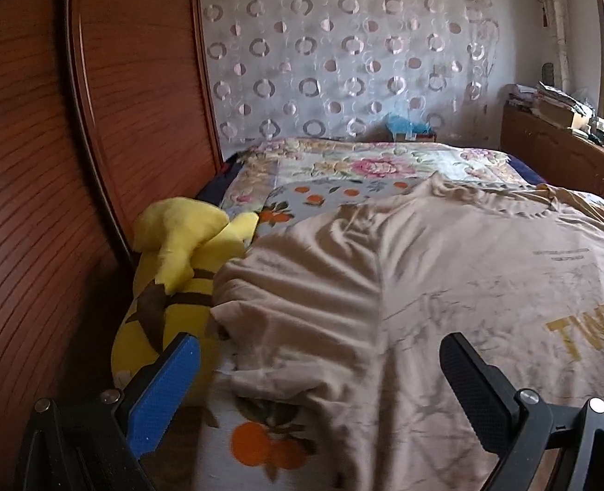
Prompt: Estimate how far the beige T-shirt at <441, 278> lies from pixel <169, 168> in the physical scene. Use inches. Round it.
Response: About 33 inches.

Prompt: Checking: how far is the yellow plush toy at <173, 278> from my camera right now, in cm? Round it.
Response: About 34 centimetres.

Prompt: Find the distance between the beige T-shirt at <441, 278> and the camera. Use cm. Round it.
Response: About 21 centimetres.

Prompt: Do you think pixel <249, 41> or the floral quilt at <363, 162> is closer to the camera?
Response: The floral quilt at <363, 162>.

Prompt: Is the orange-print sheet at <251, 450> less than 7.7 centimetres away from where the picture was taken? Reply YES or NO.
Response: NO.

